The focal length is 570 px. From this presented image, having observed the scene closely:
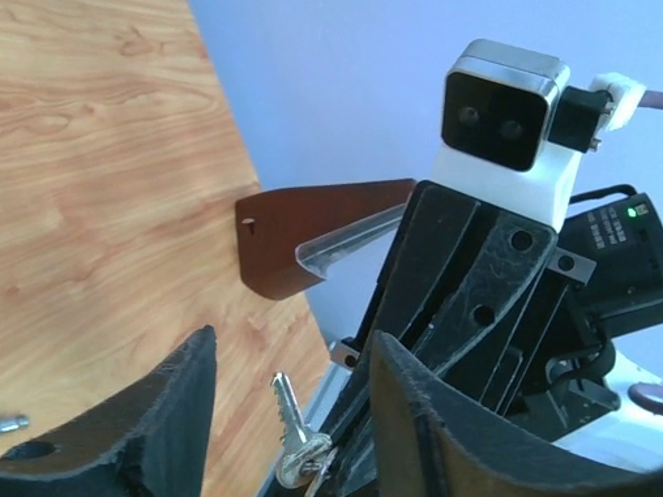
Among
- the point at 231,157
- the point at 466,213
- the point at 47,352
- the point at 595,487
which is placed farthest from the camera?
the point at 231,157

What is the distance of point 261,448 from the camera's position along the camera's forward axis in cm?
53.9

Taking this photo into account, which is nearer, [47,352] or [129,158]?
[47,352]

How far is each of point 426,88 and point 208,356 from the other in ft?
2.068

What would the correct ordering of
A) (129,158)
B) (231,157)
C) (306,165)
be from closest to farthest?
(129,158) < (231,157) < (306,165)

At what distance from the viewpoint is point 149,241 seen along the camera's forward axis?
1.558ft

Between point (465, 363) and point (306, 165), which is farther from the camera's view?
point (306, 165)

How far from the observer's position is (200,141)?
0.608m

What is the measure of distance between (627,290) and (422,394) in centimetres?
21.5

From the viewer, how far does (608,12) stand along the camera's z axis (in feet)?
2.079

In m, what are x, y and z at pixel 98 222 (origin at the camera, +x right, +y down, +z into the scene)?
(-0.179, -0.020, 0.425)

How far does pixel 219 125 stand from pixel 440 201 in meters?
0.484

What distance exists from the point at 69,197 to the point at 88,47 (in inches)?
5.99

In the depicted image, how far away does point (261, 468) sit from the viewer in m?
0.528

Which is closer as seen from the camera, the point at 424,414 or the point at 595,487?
the point at 595,487

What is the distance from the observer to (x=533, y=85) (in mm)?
214

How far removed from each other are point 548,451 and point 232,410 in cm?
46.9

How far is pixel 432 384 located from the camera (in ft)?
0.349

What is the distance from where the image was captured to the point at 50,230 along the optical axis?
1.240 feet

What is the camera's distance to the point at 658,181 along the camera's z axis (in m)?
0.665

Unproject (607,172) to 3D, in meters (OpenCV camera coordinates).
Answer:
(0.318, -0.087, 0.675)

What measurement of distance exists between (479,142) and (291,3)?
0.547m

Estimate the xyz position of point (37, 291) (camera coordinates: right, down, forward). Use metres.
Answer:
(-0.191, 0.028, 0.353)
